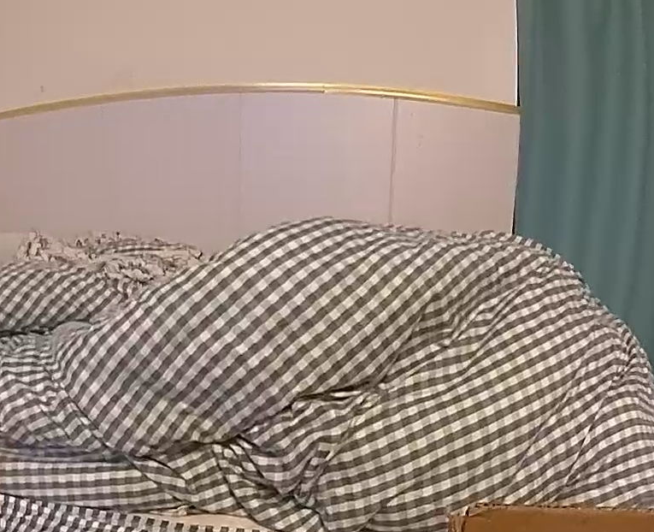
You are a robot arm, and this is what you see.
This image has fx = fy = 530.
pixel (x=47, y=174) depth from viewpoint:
1.370 m
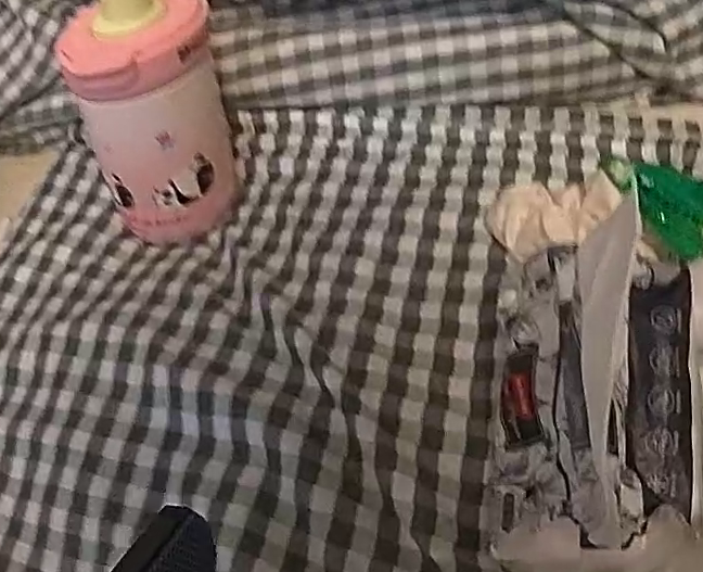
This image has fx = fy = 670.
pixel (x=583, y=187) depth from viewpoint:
0.304 m
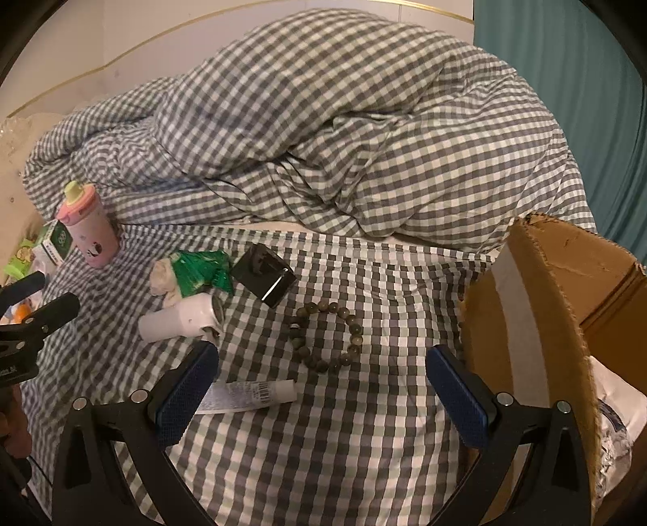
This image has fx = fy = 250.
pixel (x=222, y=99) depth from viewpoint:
0.237 m
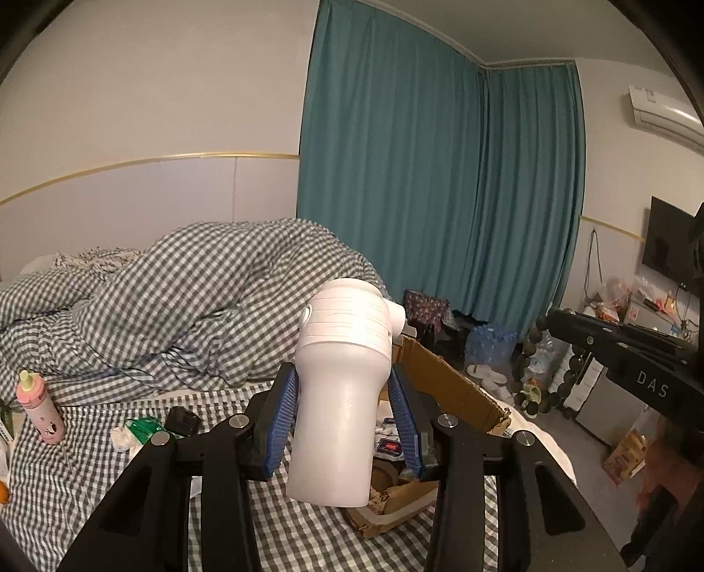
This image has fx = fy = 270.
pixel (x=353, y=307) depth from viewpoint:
0.109 m
